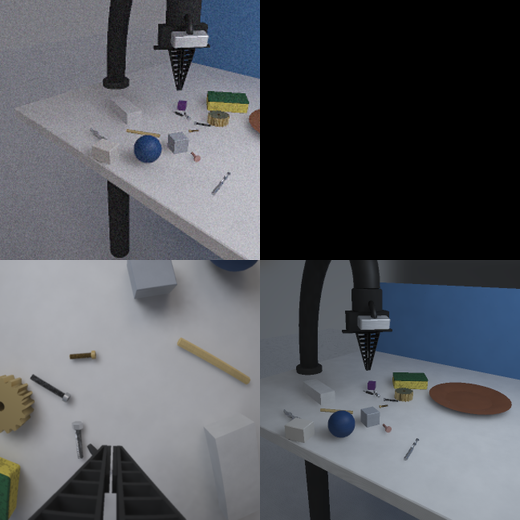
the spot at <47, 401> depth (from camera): 21.2 cm
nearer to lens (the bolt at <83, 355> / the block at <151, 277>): The block
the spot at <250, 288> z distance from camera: 19.7 cm
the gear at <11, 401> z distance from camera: 18.8 cm
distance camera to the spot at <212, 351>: 20.8 cm
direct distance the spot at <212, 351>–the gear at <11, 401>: 19.2 cm
